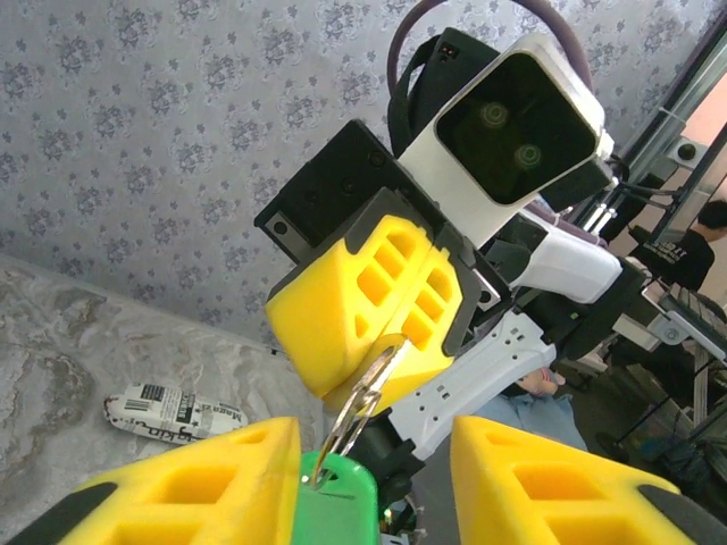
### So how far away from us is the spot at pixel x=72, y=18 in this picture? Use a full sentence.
The spot at pixel x=72, y=18 lies at roughly 554 mm from the camera.

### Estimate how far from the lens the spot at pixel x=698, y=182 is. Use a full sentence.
The spot at pixel x=698, y=182 lies at roughly 544 mm from the camera.

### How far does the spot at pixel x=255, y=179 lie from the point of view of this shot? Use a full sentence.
From where the picture was taken, the spot at pixel x=255, y=179 is about 674 mm away.

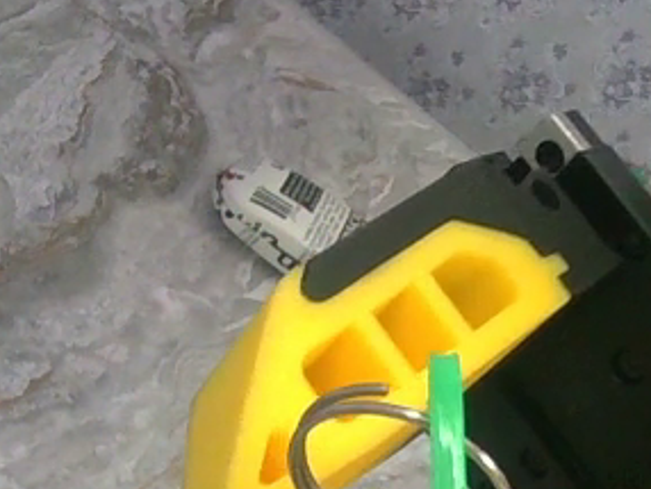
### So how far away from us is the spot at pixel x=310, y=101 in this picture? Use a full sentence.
The spot at pixel x=310, y=101 lies at roughly 656 mm from the camera.

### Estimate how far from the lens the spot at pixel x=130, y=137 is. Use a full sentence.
The spot at pixel x=130, y=137 lies at roughly 563 mm from the camera.

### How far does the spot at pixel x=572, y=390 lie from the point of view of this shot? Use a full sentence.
From where the picture was taken, the spot at pixel x=572, y=390 is about 159 mm away.

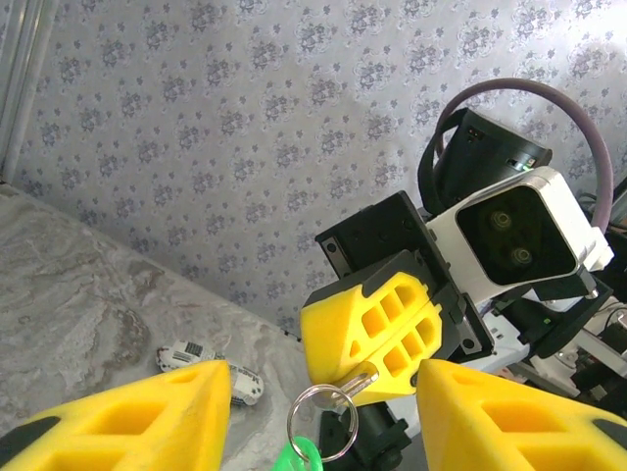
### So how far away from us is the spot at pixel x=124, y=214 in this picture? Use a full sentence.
The spot at pixel x=124, y=214 lies at roughly 774 mm from the camera.

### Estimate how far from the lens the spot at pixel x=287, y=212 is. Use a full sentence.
The spot at pixel x=287, y=212 lies at roughly 752 mm from the camera.

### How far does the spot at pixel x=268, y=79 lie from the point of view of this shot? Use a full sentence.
From where the picture was taken, the spot at pixel x=268, y=79 is about 664 mm away.

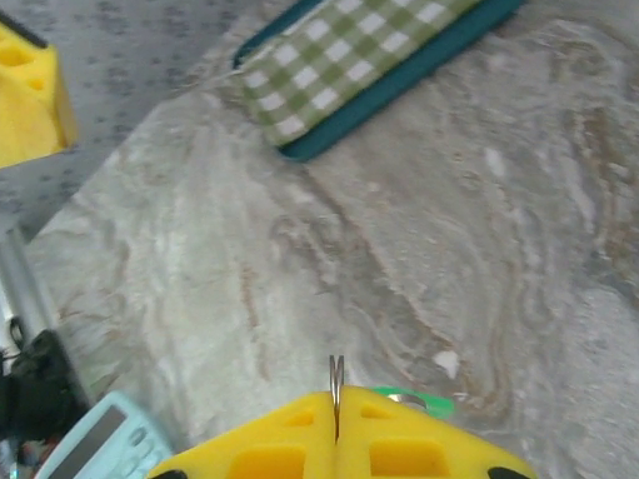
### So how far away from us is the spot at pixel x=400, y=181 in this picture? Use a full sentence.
The spot at pixel x=400, y=181 lies at roughly 461 mm from the camera.

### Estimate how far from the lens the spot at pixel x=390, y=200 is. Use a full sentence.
The spot at pixel x=390, y=200 lies at roughly 459 mm from the camera.

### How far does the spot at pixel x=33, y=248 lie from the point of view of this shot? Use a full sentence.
From where the picture was taken, the spot at pixel x=33, y=248 is about 677 mm away.

